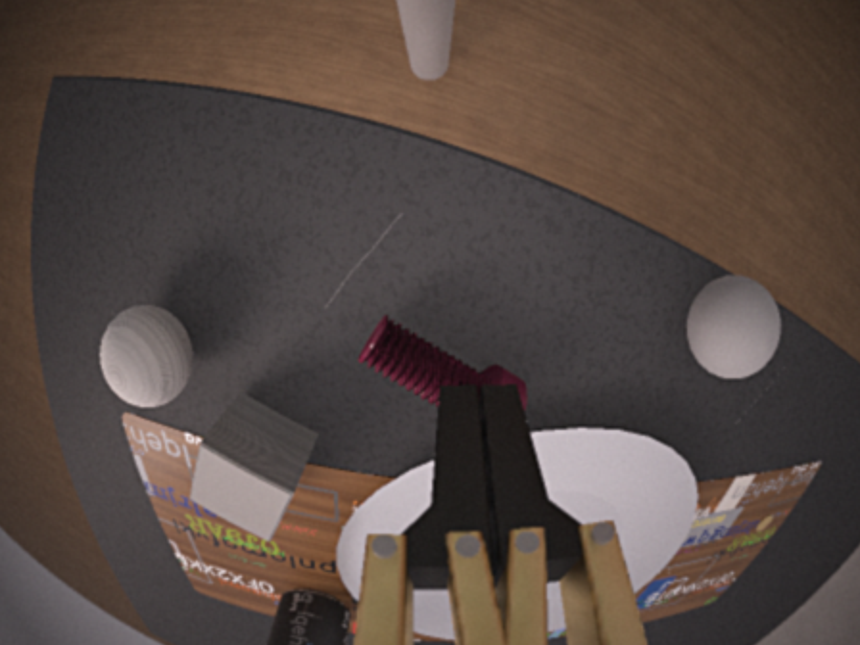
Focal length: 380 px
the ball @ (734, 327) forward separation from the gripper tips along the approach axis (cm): 1.7
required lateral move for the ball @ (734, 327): right
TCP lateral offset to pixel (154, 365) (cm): left 11.7
